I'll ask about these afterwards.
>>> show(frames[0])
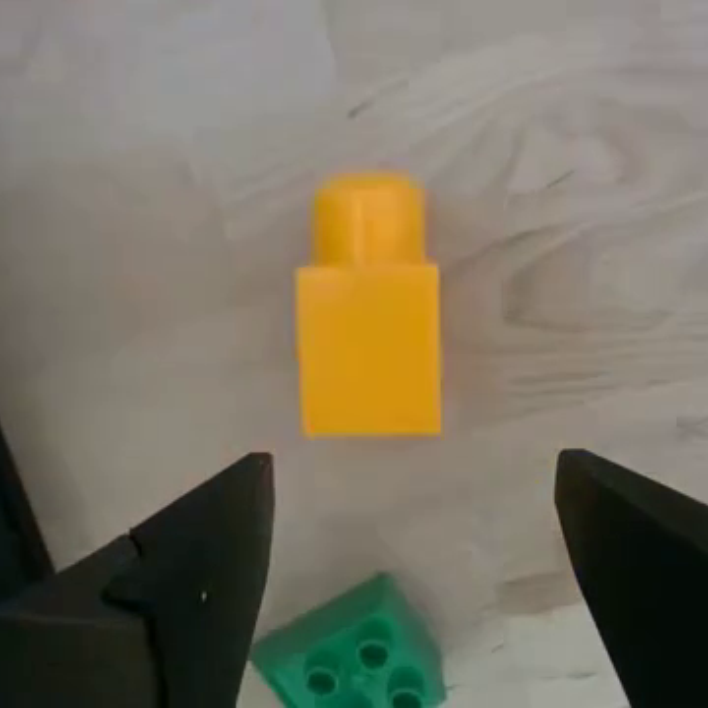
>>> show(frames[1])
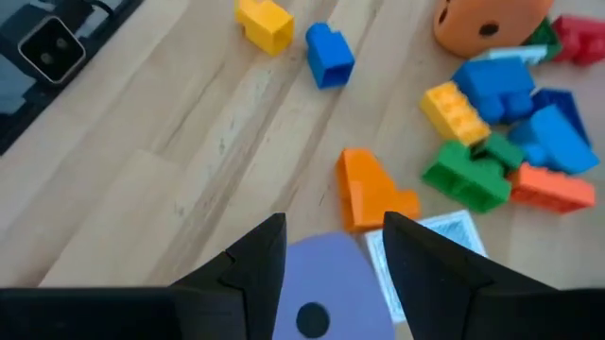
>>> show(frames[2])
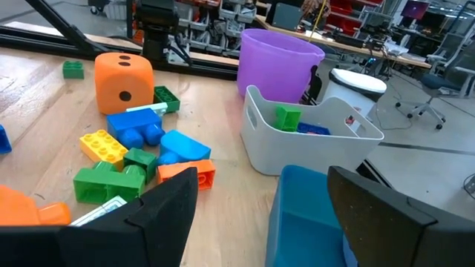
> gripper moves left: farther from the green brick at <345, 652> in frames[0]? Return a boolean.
false
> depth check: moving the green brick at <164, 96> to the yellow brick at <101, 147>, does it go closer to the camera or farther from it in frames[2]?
closer
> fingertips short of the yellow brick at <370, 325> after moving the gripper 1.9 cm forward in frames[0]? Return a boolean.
true
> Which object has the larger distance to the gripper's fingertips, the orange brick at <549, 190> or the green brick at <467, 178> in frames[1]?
the orange brick
